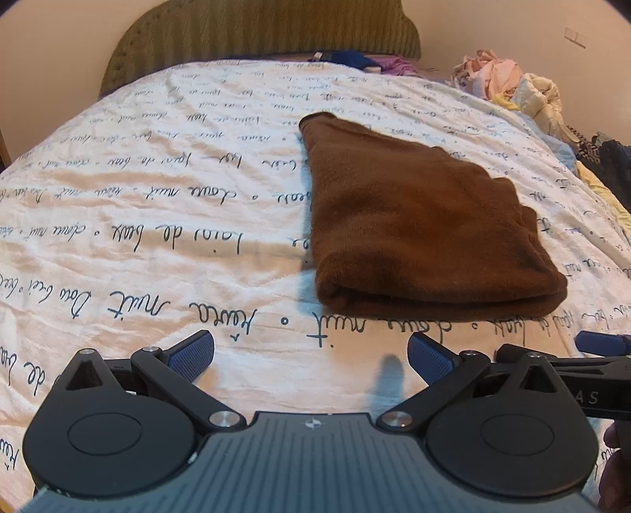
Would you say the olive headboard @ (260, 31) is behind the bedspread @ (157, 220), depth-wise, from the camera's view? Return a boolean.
True

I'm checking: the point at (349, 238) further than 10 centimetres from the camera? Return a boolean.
True

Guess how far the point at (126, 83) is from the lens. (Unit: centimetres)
76.1 centimetres.

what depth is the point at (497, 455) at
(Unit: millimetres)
42 millimetres.

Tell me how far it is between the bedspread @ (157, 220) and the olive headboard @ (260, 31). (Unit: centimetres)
124.3 centimetres.

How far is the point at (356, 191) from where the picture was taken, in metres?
0.208 metres.

